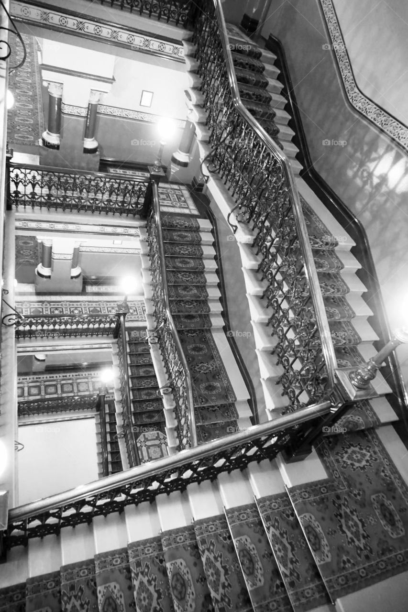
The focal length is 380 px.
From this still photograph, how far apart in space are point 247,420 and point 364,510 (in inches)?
96.4

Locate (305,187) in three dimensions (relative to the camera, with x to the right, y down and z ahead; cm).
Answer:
(140, -164, 524)

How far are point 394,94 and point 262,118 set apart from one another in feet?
5.79

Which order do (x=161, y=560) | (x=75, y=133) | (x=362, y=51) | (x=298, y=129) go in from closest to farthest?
1. (x=161, y=560)
2. (x=362, y=51)
3. (x=298, y=129)
4. (x=75, y=133)

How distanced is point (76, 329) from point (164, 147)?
450cm

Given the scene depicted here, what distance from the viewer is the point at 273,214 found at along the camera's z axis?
155 inches

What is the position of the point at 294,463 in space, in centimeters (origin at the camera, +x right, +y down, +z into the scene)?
(76, 131, 316)

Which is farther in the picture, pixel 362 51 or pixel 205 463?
pixel 362 51

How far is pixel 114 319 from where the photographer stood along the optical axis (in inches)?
310

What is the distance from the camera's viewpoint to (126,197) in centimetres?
649

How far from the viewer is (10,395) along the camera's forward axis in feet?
13.4

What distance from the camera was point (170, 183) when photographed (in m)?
8.33

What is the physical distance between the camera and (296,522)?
2898 mm

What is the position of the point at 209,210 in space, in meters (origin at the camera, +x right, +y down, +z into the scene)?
(0.10, -1.82, 7.24)

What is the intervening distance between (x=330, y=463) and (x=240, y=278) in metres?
3.32

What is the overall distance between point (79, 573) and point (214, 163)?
14.6 ft

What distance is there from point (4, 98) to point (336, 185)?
12.4 ft

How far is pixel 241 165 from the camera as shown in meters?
4.32

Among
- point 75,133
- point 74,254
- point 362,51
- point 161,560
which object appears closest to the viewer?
point 161,560

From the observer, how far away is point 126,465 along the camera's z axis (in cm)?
681

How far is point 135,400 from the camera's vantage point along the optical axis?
7.23 m

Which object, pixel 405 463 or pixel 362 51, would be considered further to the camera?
pixel 362 51

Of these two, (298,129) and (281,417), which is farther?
(298,129)
